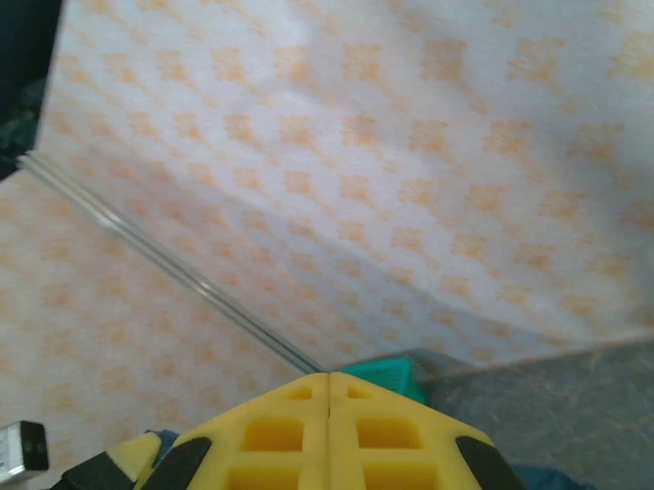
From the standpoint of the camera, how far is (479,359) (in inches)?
31.46

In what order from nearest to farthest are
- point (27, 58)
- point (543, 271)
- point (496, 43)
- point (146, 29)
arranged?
point (496, 43) → point (146, 29) → point (543, 271) → point (27, 58)

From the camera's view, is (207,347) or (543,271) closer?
(543,271)

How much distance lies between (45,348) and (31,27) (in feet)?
11.071

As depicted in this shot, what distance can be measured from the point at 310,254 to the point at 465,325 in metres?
0.318

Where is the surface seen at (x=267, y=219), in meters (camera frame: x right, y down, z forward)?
(-0.115, -0.039, 0.722)

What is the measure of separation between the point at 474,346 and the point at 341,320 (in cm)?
27.4

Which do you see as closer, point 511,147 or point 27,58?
point 511,147

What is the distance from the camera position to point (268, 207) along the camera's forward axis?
2.294 feet

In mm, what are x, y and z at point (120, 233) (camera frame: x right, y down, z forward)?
(-452, -18, 850)

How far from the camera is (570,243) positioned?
550 mm

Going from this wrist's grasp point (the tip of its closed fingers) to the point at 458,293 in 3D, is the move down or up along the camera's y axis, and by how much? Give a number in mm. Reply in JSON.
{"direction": "down", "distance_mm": 55}

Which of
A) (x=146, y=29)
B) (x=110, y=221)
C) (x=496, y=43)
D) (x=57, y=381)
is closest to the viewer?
(x=496, y=43)

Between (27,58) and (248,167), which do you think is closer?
(248,167)

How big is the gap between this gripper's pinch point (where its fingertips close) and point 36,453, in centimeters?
37.5

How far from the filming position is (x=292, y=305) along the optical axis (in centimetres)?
88.9

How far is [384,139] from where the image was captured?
0.537m

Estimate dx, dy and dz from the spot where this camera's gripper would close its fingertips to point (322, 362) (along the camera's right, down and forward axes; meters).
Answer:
(-0.023, 0.277, 0.934)

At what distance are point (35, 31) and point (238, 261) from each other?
3.426 meters

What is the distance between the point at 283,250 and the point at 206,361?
13.11 inches

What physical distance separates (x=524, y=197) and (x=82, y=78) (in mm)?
691

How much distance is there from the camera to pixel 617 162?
1.503ft

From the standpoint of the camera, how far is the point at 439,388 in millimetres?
852

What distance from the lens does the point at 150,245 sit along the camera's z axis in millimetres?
879

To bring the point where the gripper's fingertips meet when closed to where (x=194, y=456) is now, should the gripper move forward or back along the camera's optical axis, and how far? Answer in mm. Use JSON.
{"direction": "back", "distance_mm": 35}

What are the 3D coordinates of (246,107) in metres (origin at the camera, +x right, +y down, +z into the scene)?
(-0.121, -0.192, 0.572)

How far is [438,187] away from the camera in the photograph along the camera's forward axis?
1.836 feet
